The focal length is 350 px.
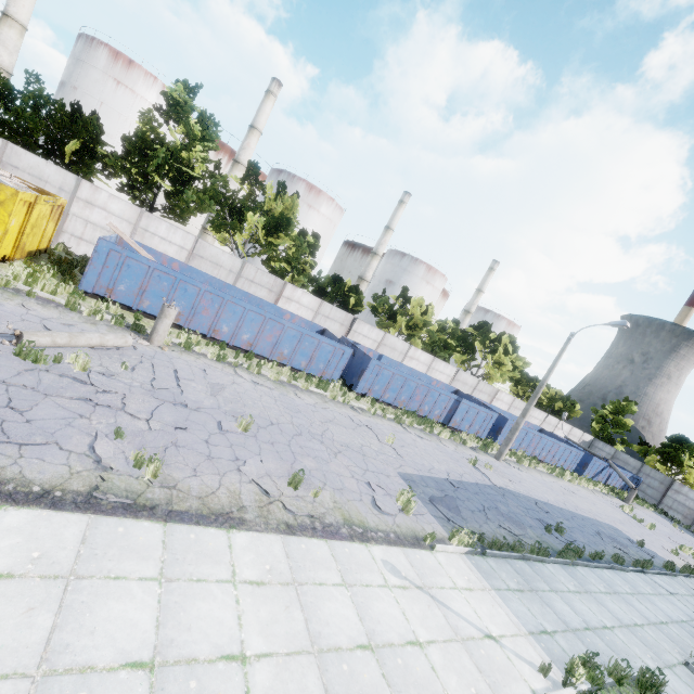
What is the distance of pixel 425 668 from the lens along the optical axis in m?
5.21

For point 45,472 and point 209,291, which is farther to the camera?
point 209,291

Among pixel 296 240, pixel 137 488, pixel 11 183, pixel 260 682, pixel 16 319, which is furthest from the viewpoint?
pixel 296 240

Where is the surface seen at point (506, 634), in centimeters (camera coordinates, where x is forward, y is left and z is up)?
(680, -314, -565)

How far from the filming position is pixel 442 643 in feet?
19.1

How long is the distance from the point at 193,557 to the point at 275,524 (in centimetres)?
177

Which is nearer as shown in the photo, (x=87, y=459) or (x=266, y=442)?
(x=87, y=459)

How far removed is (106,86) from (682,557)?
6517cm

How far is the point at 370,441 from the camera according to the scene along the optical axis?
44.0 ft

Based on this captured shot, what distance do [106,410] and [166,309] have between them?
17.2 feet

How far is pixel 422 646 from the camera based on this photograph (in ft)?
18.2

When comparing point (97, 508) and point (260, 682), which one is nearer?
point (260, 682)

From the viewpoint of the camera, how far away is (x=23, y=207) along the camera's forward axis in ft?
39.5

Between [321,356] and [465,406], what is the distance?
1119 centimetres

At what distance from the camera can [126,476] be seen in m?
5.87

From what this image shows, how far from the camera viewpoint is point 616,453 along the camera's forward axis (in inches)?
1656

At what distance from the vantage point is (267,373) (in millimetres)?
14820

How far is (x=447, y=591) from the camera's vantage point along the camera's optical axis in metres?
7.16

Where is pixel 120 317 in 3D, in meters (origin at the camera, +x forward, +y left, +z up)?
(12.55, 8.18, 1.08)

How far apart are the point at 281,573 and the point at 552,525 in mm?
12474

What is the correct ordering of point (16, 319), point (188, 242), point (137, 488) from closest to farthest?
point (137, 488)
point (16, 319)
point (188, 242)

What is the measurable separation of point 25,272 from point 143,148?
1132cm

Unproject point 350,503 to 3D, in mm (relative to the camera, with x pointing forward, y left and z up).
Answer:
(8523, -93, -3849)
